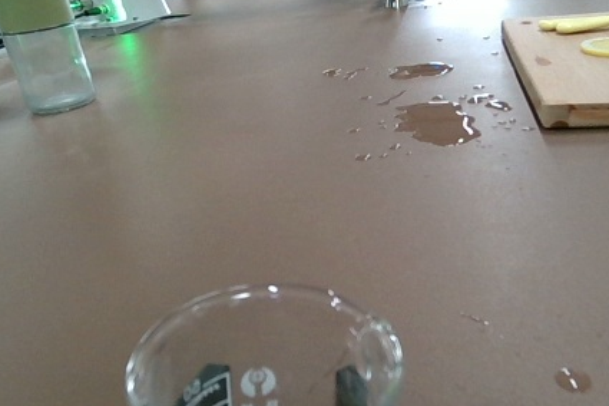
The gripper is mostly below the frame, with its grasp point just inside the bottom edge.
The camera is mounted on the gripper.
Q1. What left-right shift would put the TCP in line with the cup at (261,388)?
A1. With respect to the gripper tips, the lateral displacement of the cup at (261,388) is 5 mm to the left.

